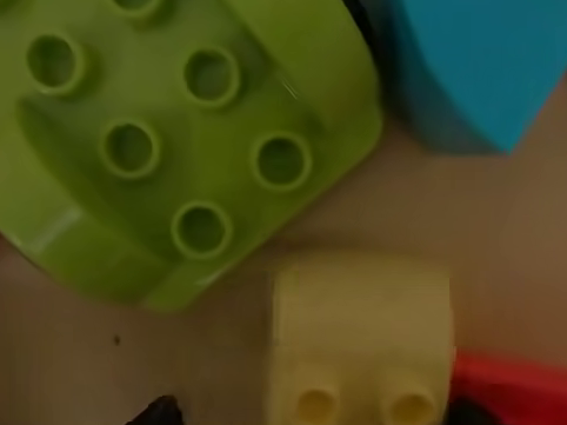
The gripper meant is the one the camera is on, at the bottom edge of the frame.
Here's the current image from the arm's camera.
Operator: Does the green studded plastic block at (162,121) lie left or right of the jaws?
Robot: left
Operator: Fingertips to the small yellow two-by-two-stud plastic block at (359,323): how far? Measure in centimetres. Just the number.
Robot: 2.9
